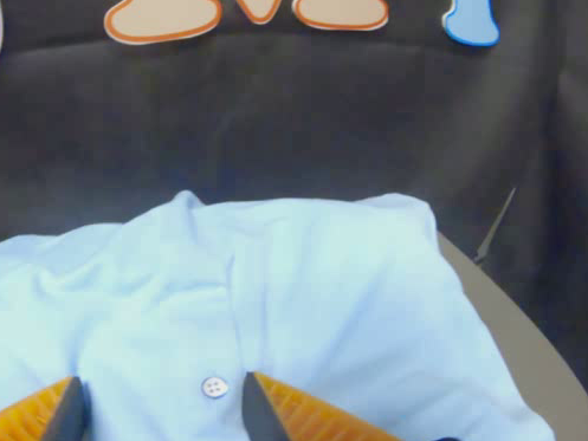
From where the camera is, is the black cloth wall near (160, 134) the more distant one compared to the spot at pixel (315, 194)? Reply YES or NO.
NO
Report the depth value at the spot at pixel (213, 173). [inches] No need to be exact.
The camera is 17 in from the spot at pixel (213, 173).
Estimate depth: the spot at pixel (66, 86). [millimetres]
The camera is 304 mm from the spot at pixel (66, 86).
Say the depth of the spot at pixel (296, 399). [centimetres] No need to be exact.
It's about 12 cm away.
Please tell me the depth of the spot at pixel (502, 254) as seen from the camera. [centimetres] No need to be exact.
Around 98 cm.
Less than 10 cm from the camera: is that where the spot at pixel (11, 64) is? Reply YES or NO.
NO
